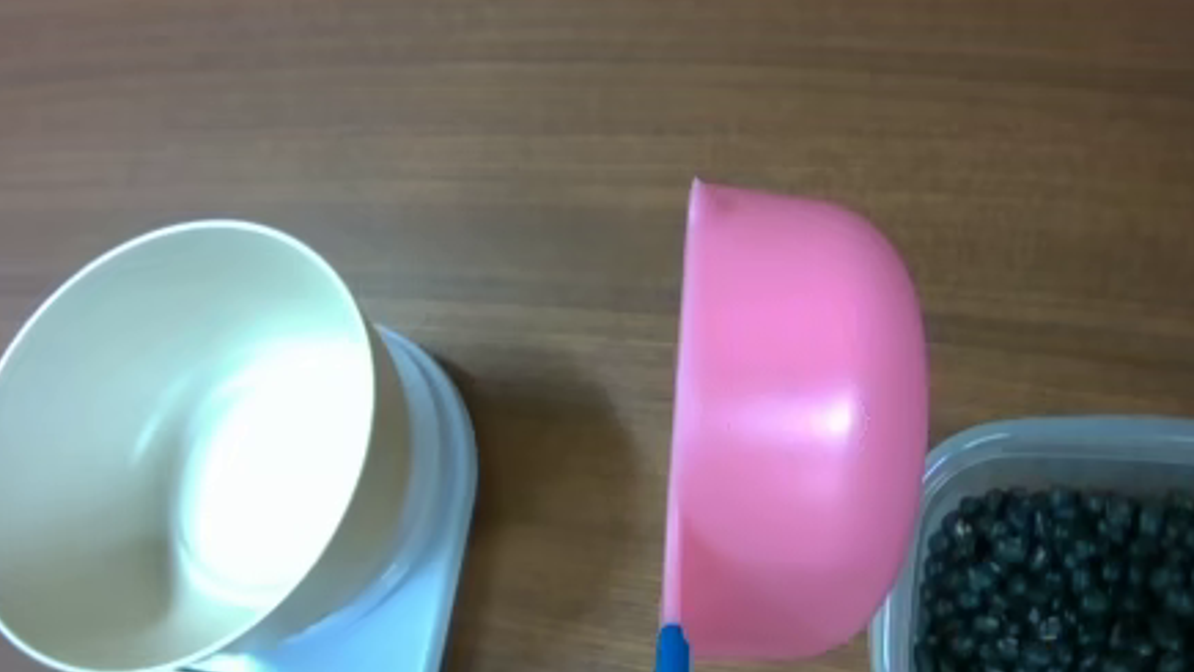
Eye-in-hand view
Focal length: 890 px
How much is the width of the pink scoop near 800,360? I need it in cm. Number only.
3.1
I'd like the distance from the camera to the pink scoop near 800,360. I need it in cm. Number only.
10.6
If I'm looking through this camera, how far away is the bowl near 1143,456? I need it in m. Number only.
0.274
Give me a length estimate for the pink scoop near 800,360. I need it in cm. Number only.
5.9
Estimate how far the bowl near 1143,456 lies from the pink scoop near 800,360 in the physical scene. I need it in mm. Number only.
212
